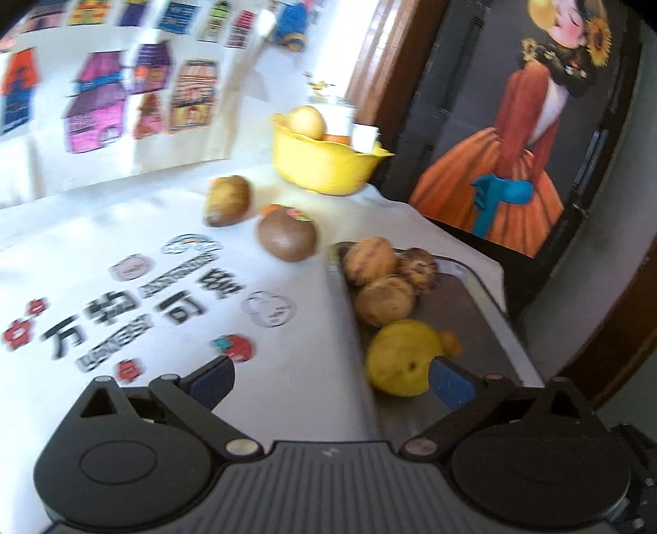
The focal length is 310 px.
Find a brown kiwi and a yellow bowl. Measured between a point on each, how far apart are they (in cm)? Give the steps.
Brown kiwi: at (286, 232), depth ≈ 28.7 cm
Yellow bowl: at (327, 167), depth ≈ 43.8 cm
Difference in the image plane ≈ 13.2 cm
Depth difference = 43.8 − 28.7 = 15.1 cm
Straight-line distance = √(difference in the image plane² + depth difference²) = √(13.2² + 15.1²) = 20.1 cm
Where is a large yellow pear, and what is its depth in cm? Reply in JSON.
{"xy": [402, 351], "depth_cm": 18.5}
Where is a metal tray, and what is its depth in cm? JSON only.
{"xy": [459, 304], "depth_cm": 33.4}
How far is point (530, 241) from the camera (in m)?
0.952
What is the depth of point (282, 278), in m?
0.287
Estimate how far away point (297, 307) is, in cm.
26.2
